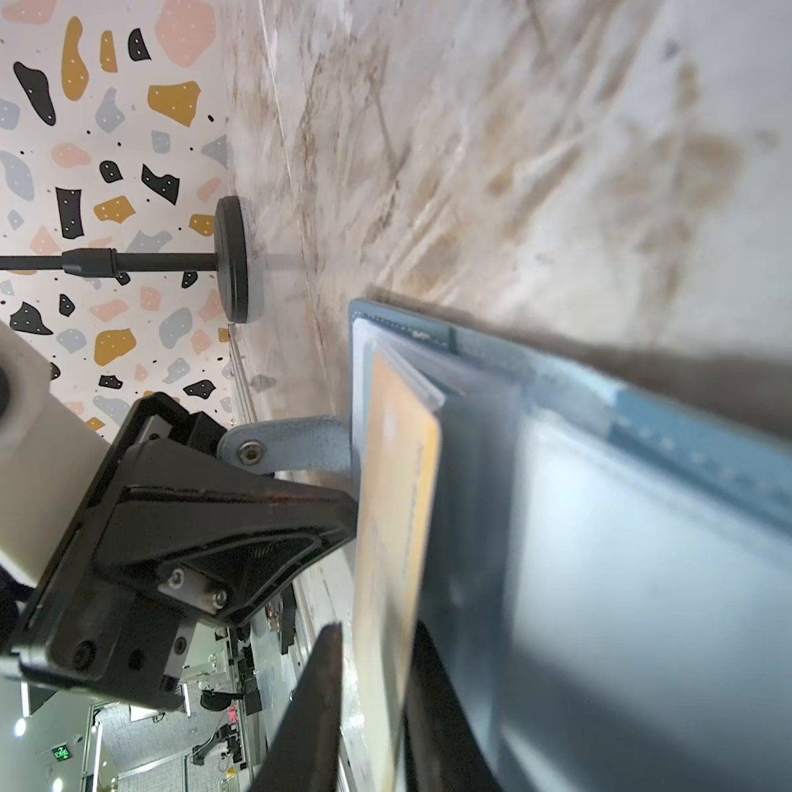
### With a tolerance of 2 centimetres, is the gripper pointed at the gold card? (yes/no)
no

